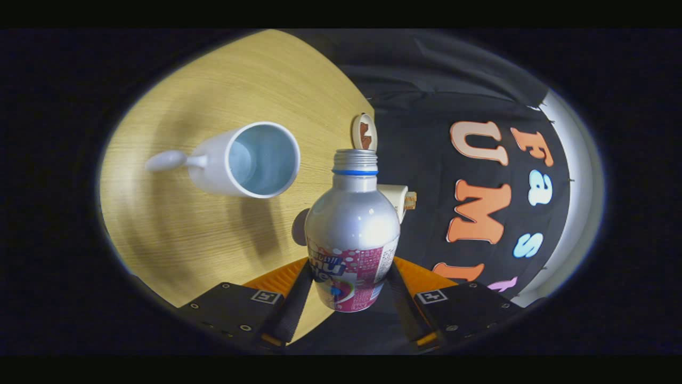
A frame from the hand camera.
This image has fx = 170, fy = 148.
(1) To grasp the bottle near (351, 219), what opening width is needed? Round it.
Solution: 6 centimetres
